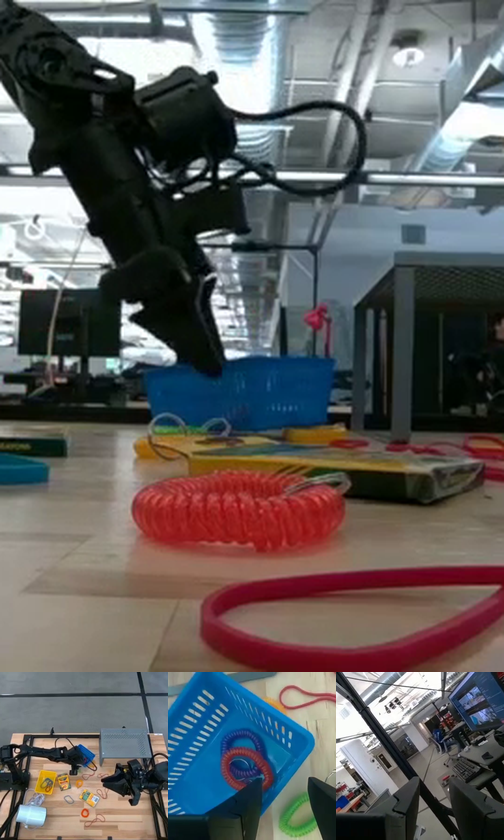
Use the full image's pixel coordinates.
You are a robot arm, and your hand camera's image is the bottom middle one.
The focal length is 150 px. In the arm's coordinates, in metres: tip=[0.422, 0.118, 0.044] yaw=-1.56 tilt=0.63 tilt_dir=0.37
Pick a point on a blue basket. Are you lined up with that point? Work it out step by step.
Blue basket: pixel (179, 751)
Where the gripper would land if lowered straight down: (295, 786)
Error right in the image ≈ -0.116 m
Error up in the image ≈ 0.036 m
Image right, in the arm's axes = (cos(yaw), sin(yaw)) = (cos(-1.56), sin(-1.56)) = (0.011, -1.000)
Image up, in the arm's axes = (-sin(yaw), cos(yaw)) = (1.000, 0.011)
Move = error right * image right + error up * image up = -0.116 * (0.011, -1.000) + 0.036 * (1.000, 0.011) = (0.035, 0.116) m
Target = tip + move = (0.422, 0.118) + (0.035, 0.116) = (0.457, 0.234) m
Length of the move = sqrt(0.035^2 + 0.116^2) = 0.121 m
Lined up (within 0.02 m)? 0.121 >= 0.02, so no
